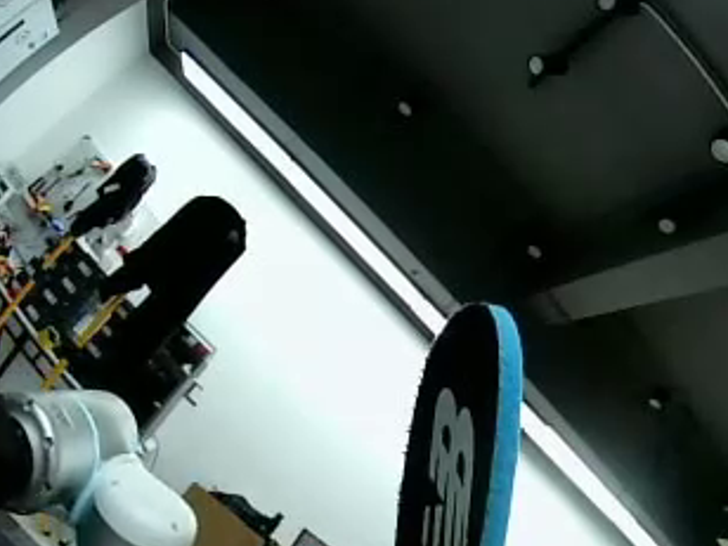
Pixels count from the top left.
From this vantage point, how far off is pixel (161, 100), in meters? 3.45
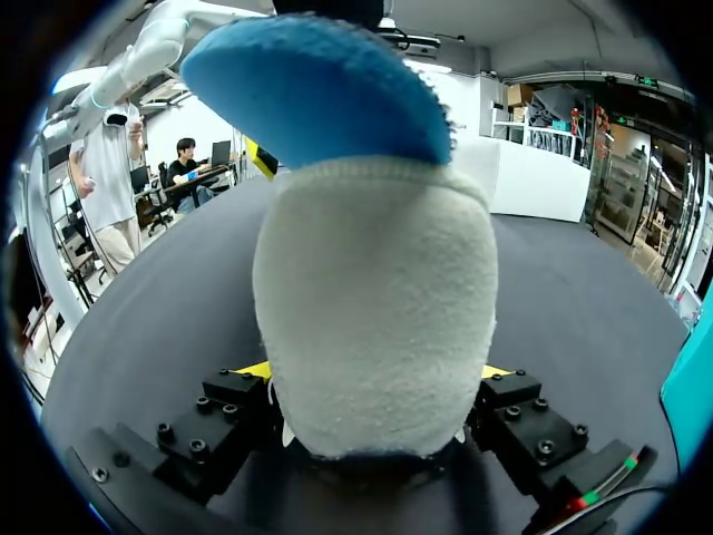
From this vantage point, how far off is pixel (442, 389), in meters? 0.05
